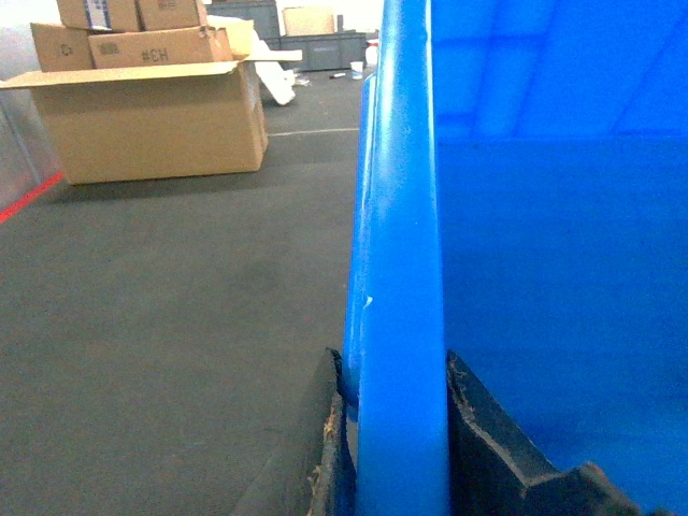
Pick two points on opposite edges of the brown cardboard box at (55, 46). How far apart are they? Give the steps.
Real size ≈ 11.6 cm
Edge pixels: (35, 48), (88, 45)
Size in pixels = √((88 − 35)² + (48 − 45)²) = 53 px
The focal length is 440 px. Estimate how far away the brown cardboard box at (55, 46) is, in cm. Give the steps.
Depth = focal length × real size / size in pixels = 440 × 11.6 / 53 = 96.3 cm
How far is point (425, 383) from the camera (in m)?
0.075
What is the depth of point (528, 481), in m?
0.064
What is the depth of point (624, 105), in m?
0.266
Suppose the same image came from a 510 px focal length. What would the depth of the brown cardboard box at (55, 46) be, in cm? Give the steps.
Depth = focal length × real size / size in pixels = 510 × 11.6 / 53 = 111.6 cm
